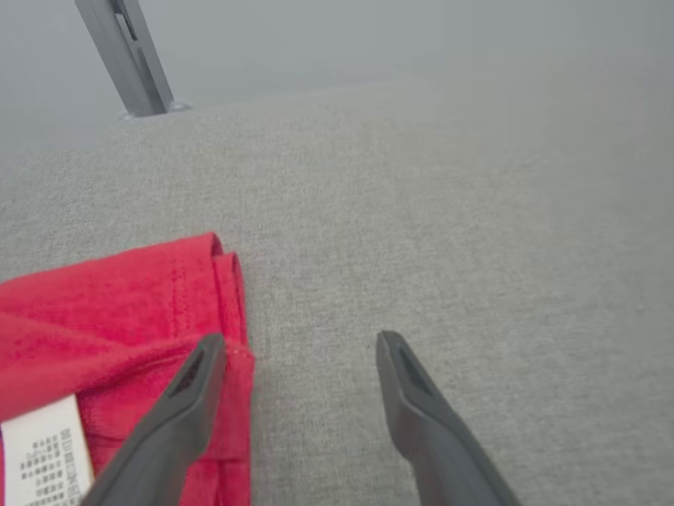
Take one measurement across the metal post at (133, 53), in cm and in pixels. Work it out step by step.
Real size: about 7.4 cm
Opposite edges: (105, 66), (154, 44)
Size in pixels = sqrt((154 - 105)^2 + (66 - 44)^2) = 54 px
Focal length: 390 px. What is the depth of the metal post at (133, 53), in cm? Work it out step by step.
Distance = focal length * real size / size in pixels = 390 * 7.4 / 54 = 53.4 cm
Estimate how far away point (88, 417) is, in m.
0.110
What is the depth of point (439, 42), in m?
0.516
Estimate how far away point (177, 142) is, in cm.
25.0
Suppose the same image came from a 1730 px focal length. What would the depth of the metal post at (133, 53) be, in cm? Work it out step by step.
Distance = focal length * real size / size in pixels = 1730 * 7.4 / 54 = 237.1 cm
